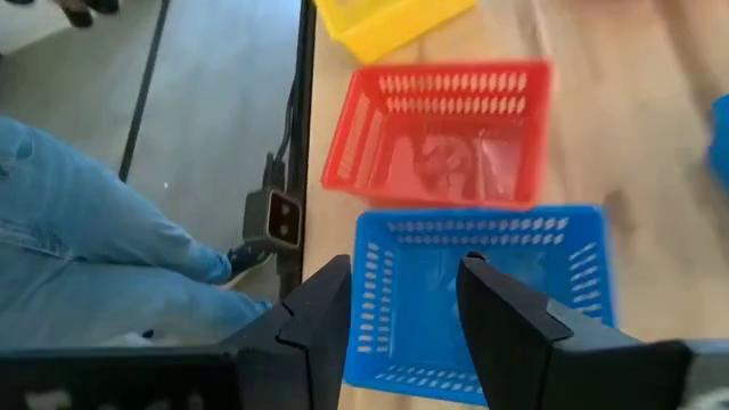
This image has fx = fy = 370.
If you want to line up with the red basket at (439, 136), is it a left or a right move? Should be right.
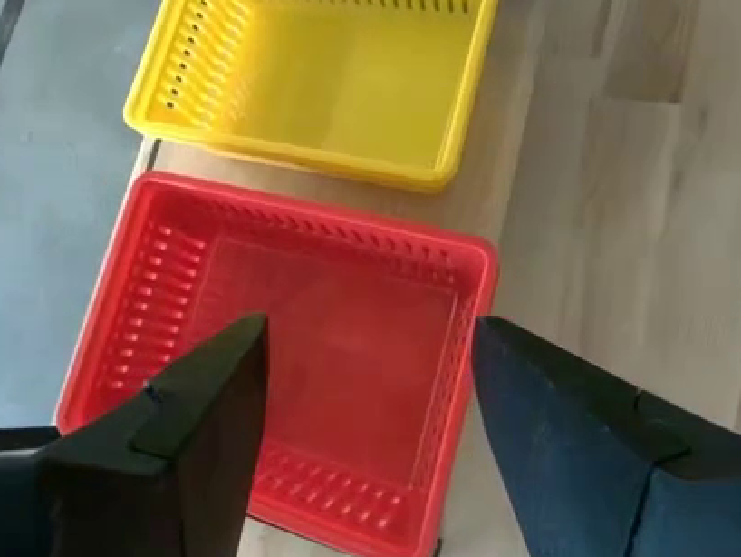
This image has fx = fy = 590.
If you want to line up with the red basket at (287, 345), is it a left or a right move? Should be left.
